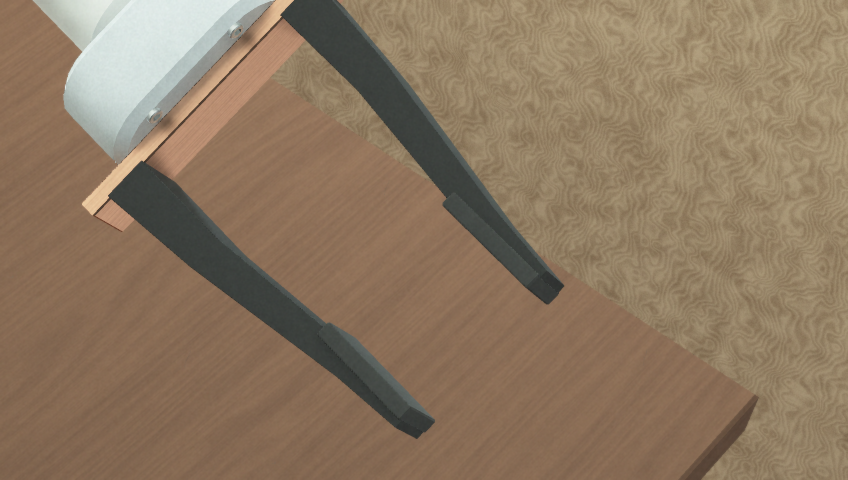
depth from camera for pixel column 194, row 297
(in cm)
123 cm
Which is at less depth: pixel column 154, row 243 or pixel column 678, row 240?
pixel column 154, row 243
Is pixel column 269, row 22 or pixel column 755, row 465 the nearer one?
pixel column 269, row 22
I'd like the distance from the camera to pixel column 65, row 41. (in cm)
133 cm
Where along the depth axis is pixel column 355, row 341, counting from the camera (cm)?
75 cm
